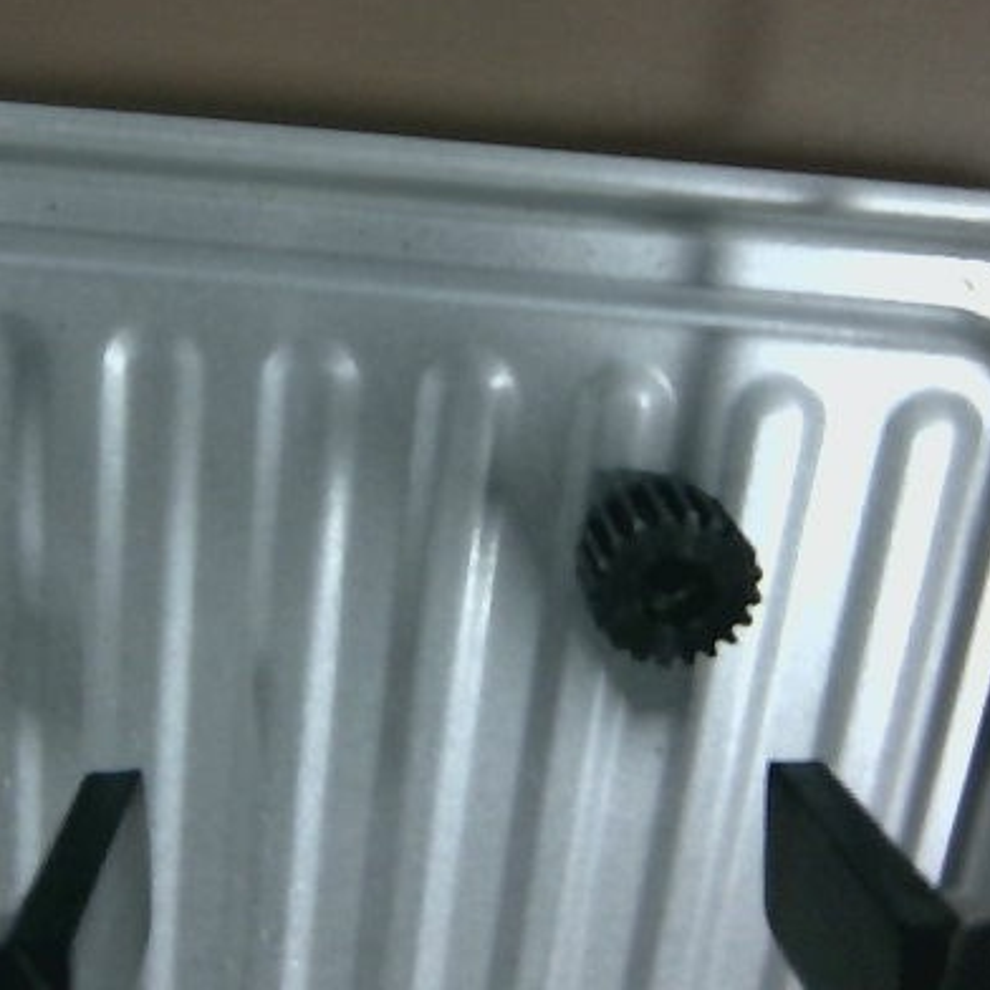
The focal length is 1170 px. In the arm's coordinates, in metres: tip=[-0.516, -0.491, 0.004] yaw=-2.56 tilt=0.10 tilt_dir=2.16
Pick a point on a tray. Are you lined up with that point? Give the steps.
Tray: at (309, 130)
Spot straight below the gripper: (446, 777)
Offset right in the image ≈ -0.017 m
Offset up in the image ≈ 0.091 m
Image right, in the arm's axes = (cos(yaw), sin(yaw)) = (cos(-2.56), sin(-2.56)) = (-0.836, -0.549)
Image up, in the arm's axes = (-sin(yaw), cos(yaw)) = (0.549, -0.836)
Move = offset right × image right + offset up × image up = -0.017 × (-0.836, -0.549) + 0.091 × (0.549, -0.836) = (0.064, -0.067) m
Goal = tip + move = (-0.516, -0.491) + (0.064, -0.067) = (-0.452, -0.558) m
Length of the move = √(0.064² + (-0.067)²) = 0.093 m
Lined up (within 0.02 m)? 0.093 ≥ 0.02, so no
